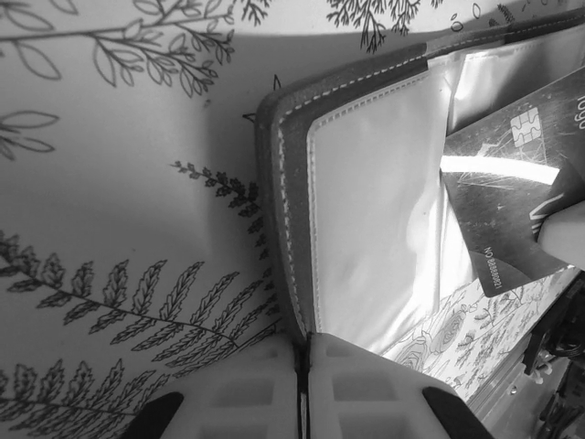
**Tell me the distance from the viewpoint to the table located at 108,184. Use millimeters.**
It's 57 mm away.

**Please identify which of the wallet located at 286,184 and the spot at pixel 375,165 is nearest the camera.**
It's the wallet located at 286,184.

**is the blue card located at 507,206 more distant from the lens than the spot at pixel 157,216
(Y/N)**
Y

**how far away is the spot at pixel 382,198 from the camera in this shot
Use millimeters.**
The spot at pixel 382,198 sits about 99 mm away.

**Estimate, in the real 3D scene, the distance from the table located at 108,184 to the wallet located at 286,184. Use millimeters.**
That's roughly 32 mm.

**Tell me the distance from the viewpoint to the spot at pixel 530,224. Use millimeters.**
Estimated at 132 mm.

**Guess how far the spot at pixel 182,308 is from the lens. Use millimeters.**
Roughly 75 mm from the viewpoint.

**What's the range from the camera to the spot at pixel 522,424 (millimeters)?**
The depth is 579 mm.

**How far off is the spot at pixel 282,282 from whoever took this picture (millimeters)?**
Maybe 82 mm.

